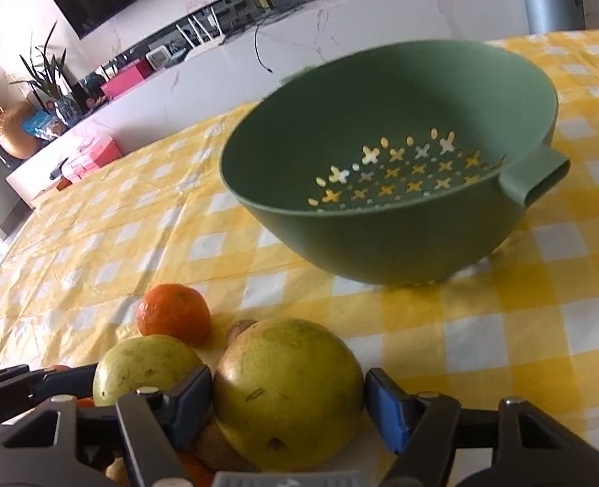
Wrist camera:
- Report the depth value at point (454,32). (Unit: cm)
- approx. 141.0cm
- Which is the more faraway one, point (356,329) or point (403,107)?
- point (403,107)
- closest to cam between point (133,163) and point (500,327)?
- point (500,327)
